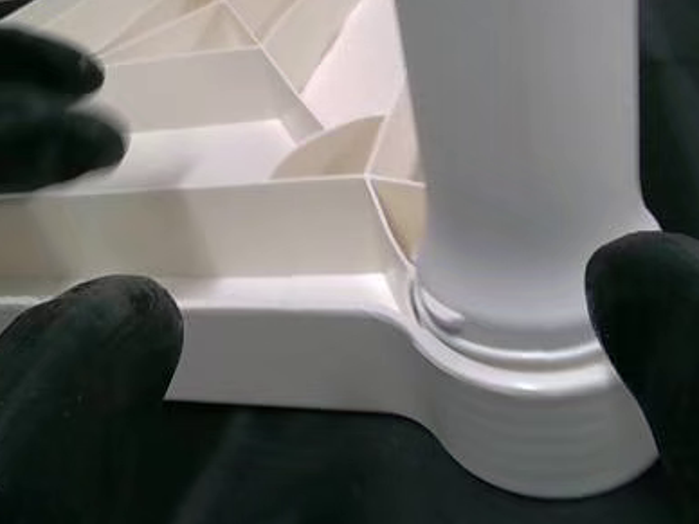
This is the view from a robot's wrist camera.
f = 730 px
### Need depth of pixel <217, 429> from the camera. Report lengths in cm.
Around 18.3cm

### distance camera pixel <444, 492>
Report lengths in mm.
Around 157mm

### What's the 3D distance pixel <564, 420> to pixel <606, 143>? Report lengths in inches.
Around 2.1in

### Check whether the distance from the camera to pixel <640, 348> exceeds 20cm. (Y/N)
N

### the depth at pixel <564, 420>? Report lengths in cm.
Around 13.7cm

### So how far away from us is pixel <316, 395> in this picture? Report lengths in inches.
Around 7.1in

